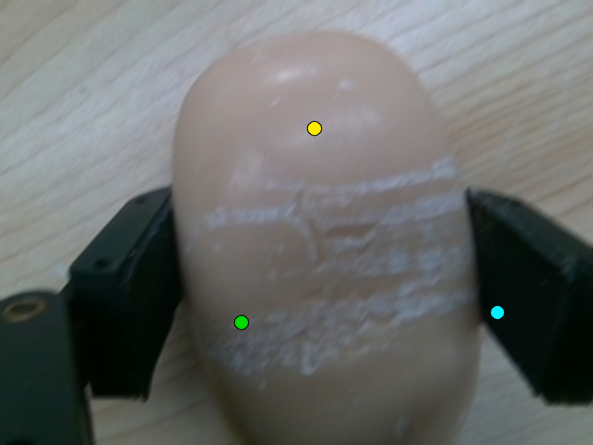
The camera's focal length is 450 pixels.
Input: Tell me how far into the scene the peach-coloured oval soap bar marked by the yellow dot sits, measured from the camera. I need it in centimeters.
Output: 7.0 centimeters
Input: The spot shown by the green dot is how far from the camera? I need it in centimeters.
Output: 7.1 centimeters
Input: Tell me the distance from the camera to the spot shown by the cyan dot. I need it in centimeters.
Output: 8.3 centimeters
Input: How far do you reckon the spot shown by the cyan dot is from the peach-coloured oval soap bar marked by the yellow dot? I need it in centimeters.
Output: 4.7 centimeters
